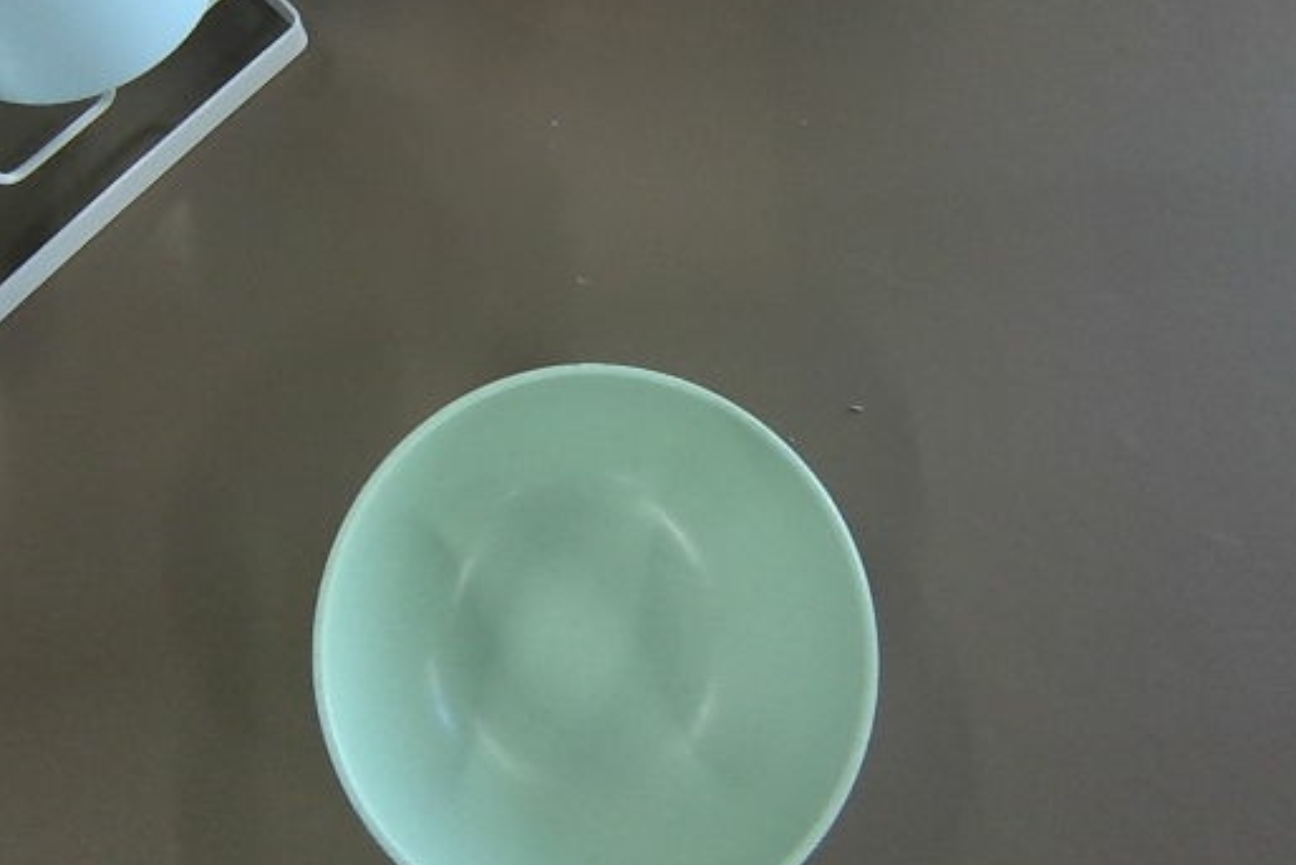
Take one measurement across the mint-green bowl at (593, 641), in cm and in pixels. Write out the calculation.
Physical size ≈ 13.5 cm
Opposite edges: (313, 639), (878, 639)
Apparent size = 878 - 313 = 565 px
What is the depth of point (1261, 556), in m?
0.347
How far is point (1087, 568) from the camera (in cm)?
34.5
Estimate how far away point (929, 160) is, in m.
0.374
